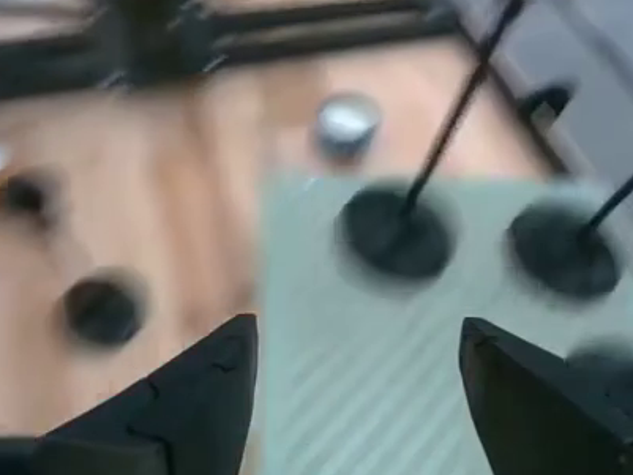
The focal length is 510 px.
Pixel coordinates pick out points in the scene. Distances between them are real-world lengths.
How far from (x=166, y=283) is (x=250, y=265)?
74mm

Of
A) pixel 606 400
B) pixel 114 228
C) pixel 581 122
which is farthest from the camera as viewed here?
pixel 581 122

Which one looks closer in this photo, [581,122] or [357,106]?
[357,106]

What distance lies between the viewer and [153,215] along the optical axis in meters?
0.474

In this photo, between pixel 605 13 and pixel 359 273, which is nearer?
pixel 359 273

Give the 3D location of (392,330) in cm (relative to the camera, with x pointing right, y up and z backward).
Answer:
(4.0, -5.0, -27.3)

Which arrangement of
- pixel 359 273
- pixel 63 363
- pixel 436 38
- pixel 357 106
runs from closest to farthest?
pixel 359 273, pixel 63 363, pixel 357 106, pixel 436 38

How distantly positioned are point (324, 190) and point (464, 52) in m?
0.425

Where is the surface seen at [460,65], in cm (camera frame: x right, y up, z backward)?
(17.5, 21.0, -62.9)

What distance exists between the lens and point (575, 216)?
30.4cm

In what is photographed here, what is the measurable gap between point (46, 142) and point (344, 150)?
29.8 cm

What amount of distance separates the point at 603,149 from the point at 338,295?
6.408 feet

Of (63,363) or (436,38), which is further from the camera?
(436,38)

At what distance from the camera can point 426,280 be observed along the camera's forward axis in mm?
288

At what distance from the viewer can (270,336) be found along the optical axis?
0.861 ft

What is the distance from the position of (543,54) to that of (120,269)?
218.2cm

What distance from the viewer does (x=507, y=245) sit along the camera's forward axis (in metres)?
0.308

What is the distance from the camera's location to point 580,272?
0.291 m

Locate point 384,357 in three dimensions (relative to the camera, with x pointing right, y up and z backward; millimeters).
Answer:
(35, -62, -264)

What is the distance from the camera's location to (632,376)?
0.254 meters

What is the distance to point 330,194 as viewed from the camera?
314mm

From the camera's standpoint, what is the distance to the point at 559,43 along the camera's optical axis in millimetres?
2192

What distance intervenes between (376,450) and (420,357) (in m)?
0.054
